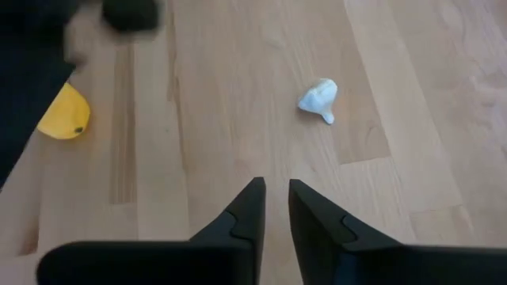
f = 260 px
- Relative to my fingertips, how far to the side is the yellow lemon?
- left 18.1 cm
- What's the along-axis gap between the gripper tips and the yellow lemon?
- roughly 12.4 cm
